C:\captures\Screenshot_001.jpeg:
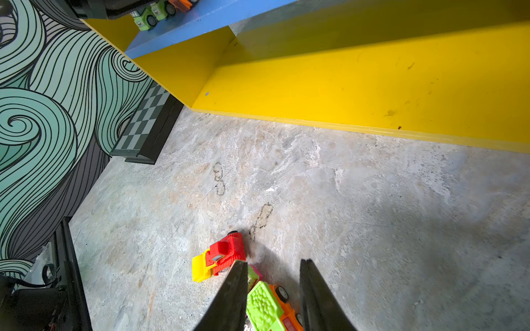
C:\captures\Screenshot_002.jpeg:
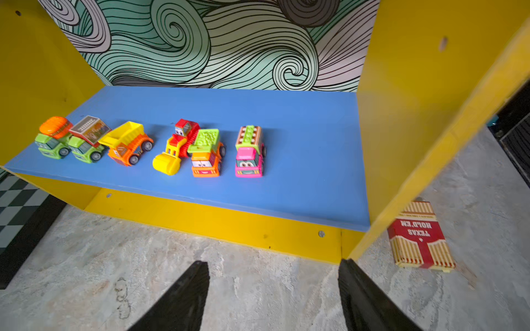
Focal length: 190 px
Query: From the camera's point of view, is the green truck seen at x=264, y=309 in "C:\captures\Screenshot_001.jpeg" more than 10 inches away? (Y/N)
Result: N.
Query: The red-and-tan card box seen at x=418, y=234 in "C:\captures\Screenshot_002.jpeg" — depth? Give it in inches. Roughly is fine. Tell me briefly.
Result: Somewhere near 11 inches.
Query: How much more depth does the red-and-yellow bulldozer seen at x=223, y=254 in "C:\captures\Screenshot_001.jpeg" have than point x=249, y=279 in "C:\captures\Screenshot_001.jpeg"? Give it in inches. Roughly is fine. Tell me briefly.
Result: It's 1 inch farther away.
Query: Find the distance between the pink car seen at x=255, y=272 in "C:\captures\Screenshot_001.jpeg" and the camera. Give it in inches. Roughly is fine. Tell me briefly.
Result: The pink car seen at x=255, y=272 in "C:\captures\Screenshot_001.jpeg" sits about 7 inches away.
